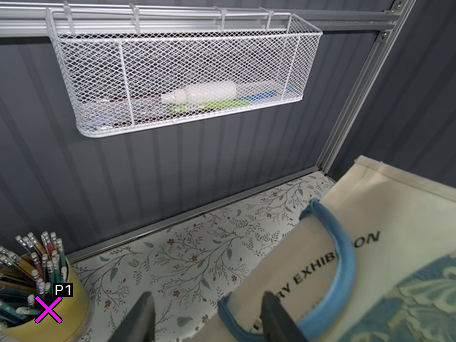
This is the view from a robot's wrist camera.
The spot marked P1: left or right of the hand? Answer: left
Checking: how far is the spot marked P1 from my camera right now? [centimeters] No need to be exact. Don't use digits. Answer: thirty-two centimetres
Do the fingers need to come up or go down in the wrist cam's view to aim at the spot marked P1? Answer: down
